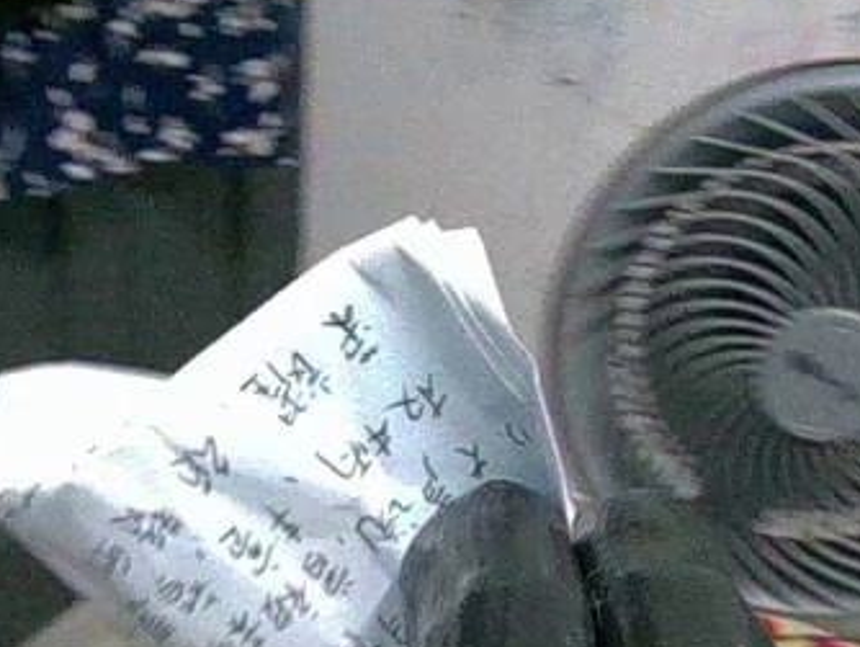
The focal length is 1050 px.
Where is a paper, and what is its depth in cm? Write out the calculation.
Pixel: (235, 503)
Endpoints: (127, 629), (482, 249)
Size in the image = sqrt((482 - 127)^2 + (629 - 249)^2) = 520 px
Actual size ≈ 5.2 cm
Depth = focal length * actual size / size in the image = 1050 * 5.2 / 520 = 10.5 cm
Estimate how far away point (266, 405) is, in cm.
10.3
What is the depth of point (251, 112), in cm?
110.0
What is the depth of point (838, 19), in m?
1.089
